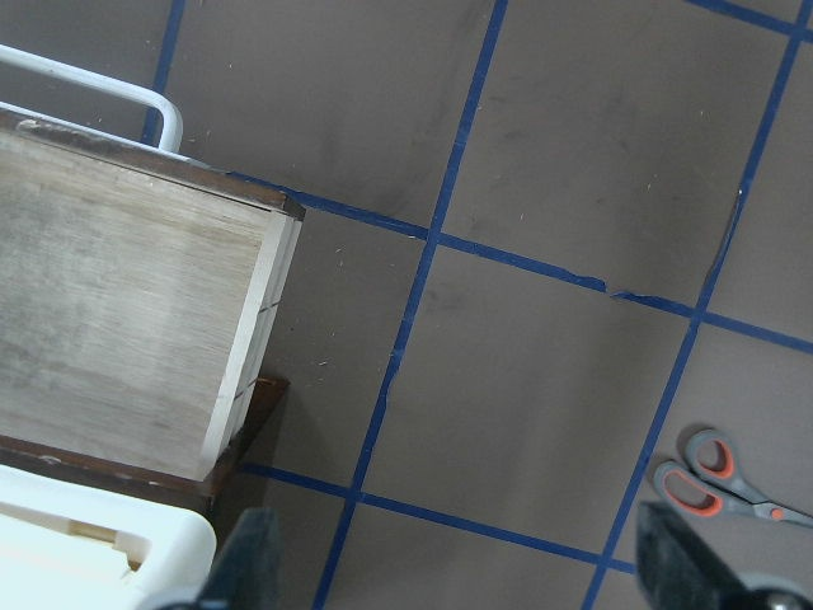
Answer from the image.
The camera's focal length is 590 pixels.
<question>In gripper terms, how much left/right and up/down until the tool tip points at the white bar handle located at (18, 57) (m)?</question>
<answer>0.227 metres left, 0.176 metres up.</answer>
<question>what's the forward distance to the white bar handle located at (18, 57) from the fingertips along the approach axis
Use m.</question>
<answer>0.176 metres.</answer>
